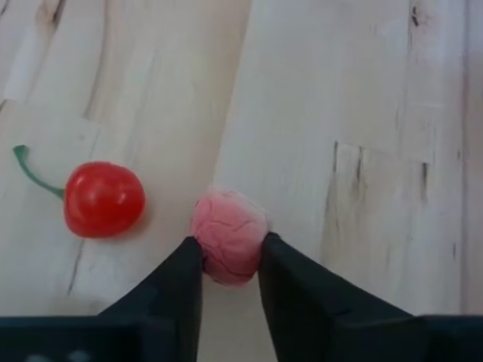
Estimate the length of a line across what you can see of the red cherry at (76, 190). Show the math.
Actual span ≈ 2.0 cm
Opposite edges: (69, 227), (81, 165)
Span in the image = √((81 - 69)² + (227 - 165)²) = 63 px
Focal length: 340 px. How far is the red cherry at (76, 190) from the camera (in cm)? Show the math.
Depth = focal length × actual span / span in the image = 340 × 2.0 / 63 = 10.8 cm
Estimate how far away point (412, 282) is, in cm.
12.0
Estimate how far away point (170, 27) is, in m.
0.142
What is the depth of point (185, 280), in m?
0.073
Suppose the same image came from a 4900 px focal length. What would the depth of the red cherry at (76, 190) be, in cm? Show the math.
Depth = focal length × actual span / span in the image = 4900 × 2.0 / 63 = 155.6 cm
